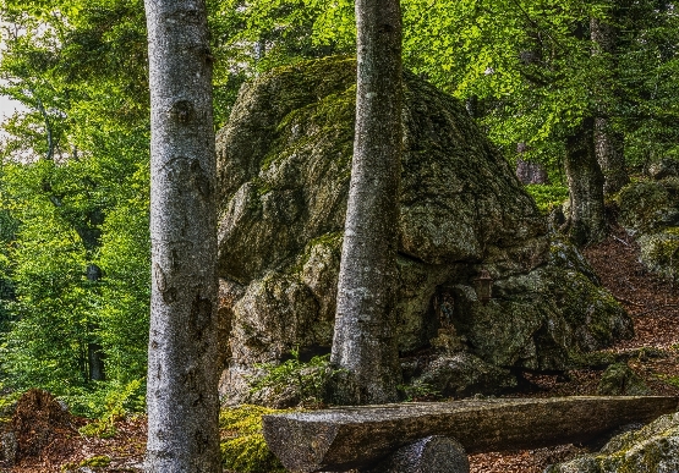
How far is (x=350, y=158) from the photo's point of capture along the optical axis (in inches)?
401

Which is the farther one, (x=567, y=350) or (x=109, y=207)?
(x=109, y=207)

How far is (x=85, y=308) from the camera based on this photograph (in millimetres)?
20121

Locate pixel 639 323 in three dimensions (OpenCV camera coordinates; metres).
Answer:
(5.69, 1.69, 14.19)

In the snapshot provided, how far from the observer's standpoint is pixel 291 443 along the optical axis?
489 centimetres

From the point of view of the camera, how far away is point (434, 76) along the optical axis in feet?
52.4

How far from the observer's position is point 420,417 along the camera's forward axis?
5.27 m

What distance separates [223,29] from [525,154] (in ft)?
26.4

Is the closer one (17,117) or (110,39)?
(110,39)

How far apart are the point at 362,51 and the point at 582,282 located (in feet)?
25.9

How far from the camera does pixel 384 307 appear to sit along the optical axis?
7523mm

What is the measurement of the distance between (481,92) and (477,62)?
2825 millimetres

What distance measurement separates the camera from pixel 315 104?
11.3m

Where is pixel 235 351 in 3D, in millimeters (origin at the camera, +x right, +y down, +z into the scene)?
(-1437, 1586, 9677)

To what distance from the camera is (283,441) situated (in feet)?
16.2

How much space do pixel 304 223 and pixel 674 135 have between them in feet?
38.2

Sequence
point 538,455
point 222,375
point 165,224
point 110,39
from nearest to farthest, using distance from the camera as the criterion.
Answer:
point 165,224, point 538,455, point 222,375, point 110,39

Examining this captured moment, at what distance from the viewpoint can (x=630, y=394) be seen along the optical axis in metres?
8.92

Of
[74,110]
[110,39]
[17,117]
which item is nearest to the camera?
[110,39]

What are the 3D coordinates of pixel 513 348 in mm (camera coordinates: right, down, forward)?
(2250, 1483, 9516)

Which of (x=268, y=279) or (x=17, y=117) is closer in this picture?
(x=268, y=279)

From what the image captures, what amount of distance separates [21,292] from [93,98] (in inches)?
247

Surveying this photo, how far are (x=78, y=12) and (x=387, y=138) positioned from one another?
601cm
